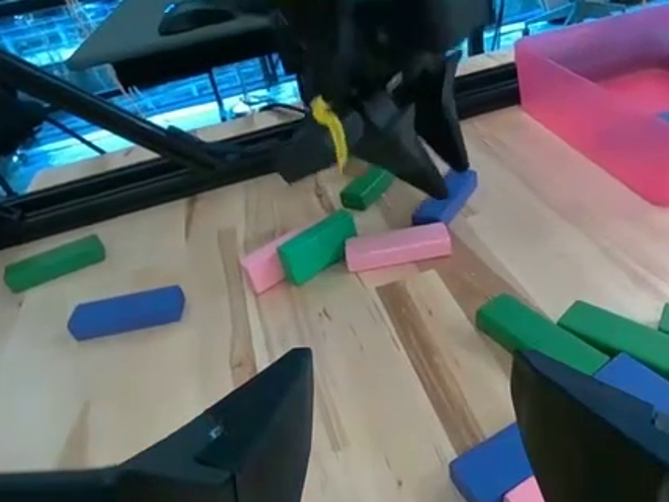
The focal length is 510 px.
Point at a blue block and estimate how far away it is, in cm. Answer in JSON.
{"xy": [143, 310], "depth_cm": 34.9}
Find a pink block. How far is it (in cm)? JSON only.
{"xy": [418, 243], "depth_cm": 36.2}
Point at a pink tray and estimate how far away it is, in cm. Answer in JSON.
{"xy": [657, 60], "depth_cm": 55.1}
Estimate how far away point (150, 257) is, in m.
0.425
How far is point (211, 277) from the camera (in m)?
0.389
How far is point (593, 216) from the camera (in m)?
0.376
